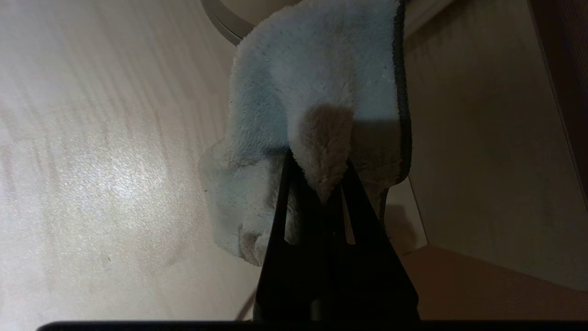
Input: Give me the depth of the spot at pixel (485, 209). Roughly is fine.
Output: 9 in
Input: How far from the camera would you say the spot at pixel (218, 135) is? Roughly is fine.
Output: 11 in
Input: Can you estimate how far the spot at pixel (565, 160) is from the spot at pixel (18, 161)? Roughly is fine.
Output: 15 in
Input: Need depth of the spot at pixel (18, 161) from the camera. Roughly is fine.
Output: 10 in
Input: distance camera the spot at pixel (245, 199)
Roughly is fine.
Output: 6 in
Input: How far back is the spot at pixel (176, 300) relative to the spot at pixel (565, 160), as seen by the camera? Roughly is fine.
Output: 4 in
